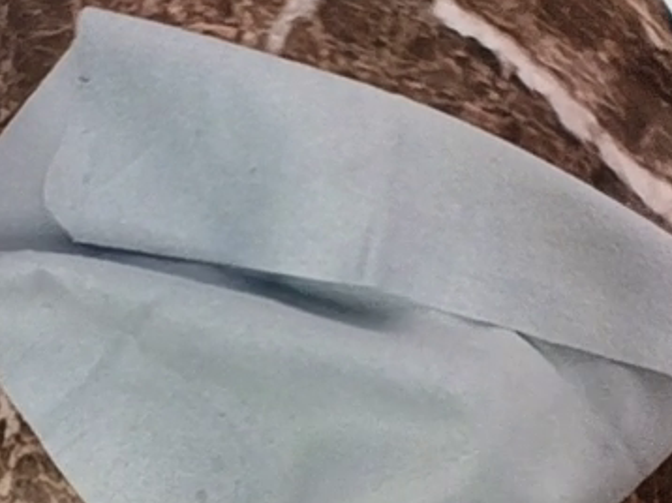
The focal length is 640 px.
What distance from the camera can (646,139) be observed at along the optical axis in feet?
0.34

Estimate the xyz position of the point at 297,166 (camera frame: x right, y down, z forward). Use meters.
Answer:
(-0.006, -0.014, 0.103)

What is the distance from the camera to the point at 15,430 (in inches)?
3.99

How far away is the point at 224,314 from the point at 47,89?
60 mm

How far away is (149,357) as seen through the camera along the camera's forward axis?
9.9cm

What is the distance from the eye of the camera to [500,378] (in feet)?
0.30

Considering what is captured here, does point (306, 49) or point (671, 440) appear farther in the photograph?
point (306, 49)

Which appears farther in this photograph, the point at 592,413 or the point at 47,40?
the point at 47,40

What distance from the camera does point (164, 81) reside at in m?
0.11

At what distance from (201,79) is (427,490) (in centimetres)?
7.8

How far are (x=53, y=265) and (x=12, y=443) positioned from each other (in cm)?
3.4

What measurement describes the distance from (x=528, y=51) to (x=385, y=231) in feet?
0.15

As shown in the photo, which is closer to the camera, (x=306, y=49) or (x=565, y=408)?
(x=565, y=408)

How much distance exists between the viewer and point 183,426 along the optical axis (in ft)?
0.32

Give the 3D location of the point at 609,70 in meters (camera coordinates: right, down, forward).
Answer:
(0.050, -0.034, 0.109)

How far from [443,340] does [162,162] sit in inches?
2.19

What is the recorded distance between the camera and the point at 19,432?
101mm

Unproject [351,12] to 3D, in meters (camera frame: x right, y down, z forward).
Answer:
(0.004, -0.044, 0.114)

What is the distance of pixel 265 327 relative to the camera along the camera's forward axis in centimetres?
9.5

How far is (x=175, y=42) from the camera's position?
11.4 centimetres
